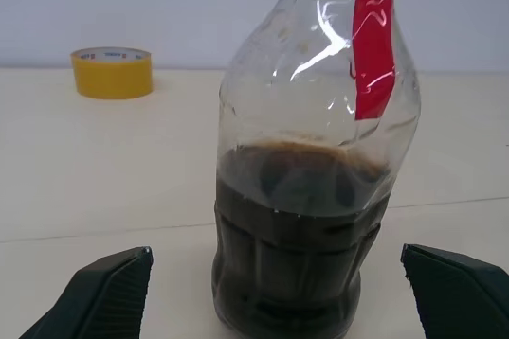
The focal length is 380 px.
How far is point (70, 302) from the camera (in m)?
0.068
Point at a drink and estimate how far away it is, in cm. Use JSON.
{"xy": [297, 230], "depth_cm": 11.8}
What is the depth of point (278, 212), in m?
0.117
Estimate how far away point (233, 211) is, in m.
0.127
